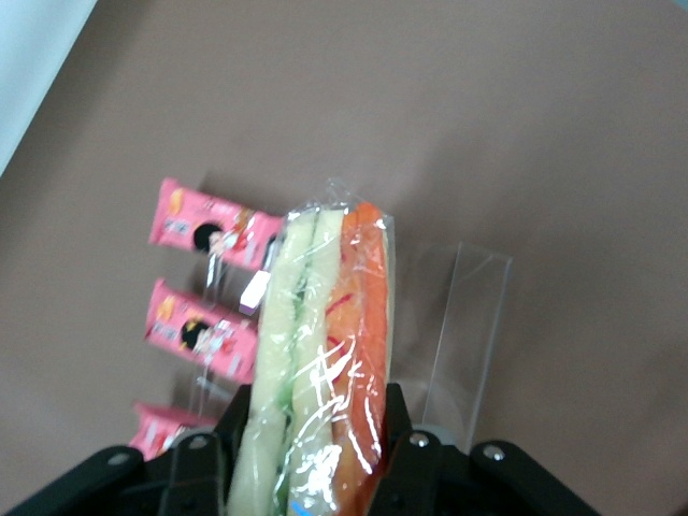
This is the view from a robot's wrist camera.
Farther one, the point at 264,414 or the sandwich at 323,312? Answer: The sandwich at 323,312
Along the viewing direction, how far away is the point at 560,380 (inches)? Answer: Around 16.1 in
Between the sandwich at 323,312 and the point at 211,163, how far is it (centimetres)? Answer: Around 31.5 cm
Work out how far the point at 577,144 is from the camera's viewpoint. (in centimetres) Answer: Around 38.6 cm
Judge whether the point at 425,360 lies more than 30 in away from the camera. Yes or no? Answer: No
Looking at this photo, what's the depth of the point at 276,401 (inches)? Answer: Around 5.5 in
